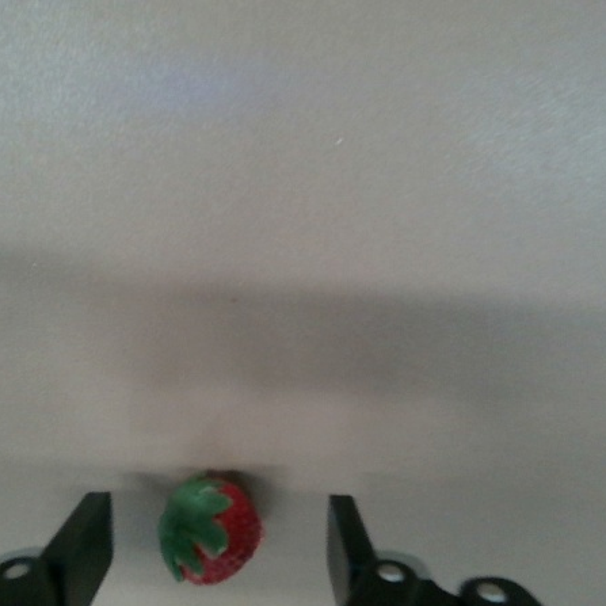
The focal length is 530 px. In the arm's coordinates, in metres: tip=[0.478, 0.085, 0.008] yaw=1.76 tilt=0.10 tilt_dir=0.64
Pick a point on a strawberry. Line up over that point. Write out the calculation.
Strawberry: at (210, 532)
Where the gripper would land: (223, 518)
Error right in the picture ≈ -0.004 m
Error up in the picture ≈ 0.004 m
Picture right, in the arm's axes = (cos(yaw), sin(yaw)) = (cos(1.76), sin(1.76)) = (-0.188, 0.982)
Picture up, in the arm's axes = (-sin(yaw), cos(yaw)) = (-0.982, -0.188)
Move = error right * picture right + error up * picture up = -0.004 * (-0.188, 0.982) + 0.004 * (-0.982, -0.188) = (-0.003, -0.005) m
Goal = tip + move = (0.478, 0.085) + (-0.003, -0.005) = (0.475, 0.080) m
Distance to move = sqrt((-0.003)^2 + (-0.005)^2) = 0.006 m
Lined up already (within 0.02 m)? 0.006 < 0.02, so yes
